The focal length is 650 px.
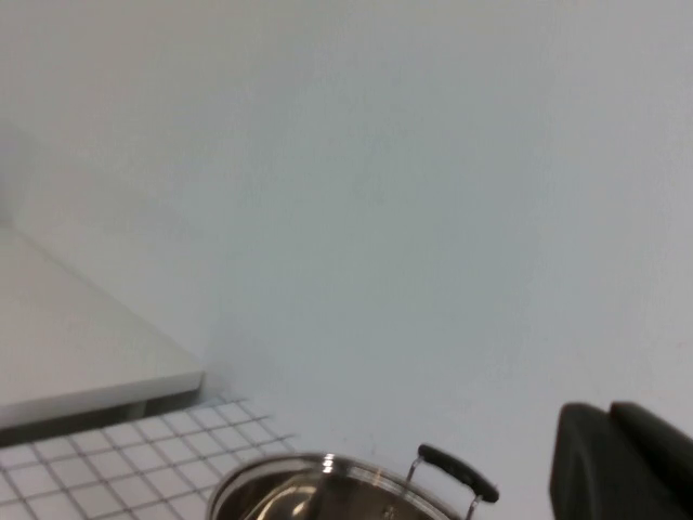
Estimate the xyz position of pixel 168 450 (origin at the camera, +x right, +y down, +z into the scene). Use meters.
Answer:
(-0.202, 0.202, 0.759)

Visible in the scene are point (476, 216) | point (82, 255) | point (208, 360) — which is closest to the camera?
point (476, 216)

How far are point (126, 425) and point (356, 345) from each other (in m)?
0.289

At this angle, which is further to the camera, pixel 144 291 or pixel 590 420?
pixel 144 291

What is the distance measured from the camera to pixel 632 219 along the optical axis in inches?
22.81

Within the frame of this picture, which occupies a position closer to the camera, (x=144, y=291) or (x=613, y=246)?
(x=613, y=246)

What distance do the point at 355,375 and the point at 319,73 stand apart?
14.15 inches

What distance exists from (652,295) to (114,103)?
0.814 meters

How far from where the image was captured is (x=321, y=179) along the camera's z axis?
788mm

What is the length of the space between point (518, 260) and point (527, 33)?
0.710 feet

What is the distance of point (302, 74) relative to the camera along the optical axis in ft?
2.606

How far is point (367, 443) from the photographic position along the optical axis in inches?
30.04

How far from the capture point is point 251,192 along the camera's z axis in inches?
33.82

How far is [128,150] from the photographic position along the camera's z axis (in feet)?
3.297

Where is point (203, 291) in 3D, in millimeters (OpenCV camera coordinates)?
(-199, 25, 929)

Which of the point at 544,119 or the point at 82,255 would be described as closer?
the point at 544,119

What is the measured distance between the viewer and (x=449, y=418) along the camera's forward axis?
0.696 m

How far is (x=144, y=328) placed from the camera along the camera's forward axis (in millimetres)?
1013

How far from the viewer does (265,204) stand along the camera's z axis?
845 millimetres

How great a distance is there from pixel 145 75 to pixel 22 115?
1.147 ft

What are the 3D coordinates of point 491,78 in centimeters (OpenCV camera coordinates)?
(14.5, -19.3, 65.2)

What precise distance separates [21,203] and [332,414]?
743 mm

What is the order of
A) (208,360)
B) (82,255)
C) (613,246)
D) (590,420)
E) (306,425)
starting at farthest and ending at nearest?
(82,255)
(208,360)
(306,425)
(613,246)
(590,420)
